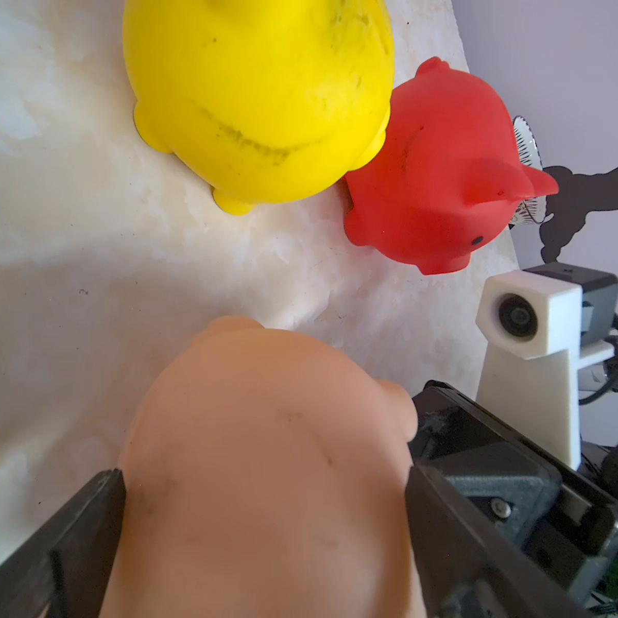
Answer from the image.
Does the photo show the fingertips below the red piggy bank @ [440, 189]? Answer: Yes
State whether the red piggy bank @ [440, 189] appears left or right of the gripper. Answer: Right
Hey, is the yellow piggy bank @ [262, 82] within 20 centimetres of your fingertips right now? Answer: Yes
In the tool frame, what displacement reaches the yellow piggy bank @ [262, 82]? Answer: Right 0.001 metres / up 0.095 metres / forward 0.068 metres
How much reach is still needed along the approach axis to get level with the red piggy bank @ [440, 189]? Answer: 0.142 metres
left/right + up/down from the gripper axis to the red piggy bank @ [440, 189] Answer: Right 0.104 metres / up 0.050 metres
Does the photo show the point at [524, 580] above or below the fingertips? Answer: Below
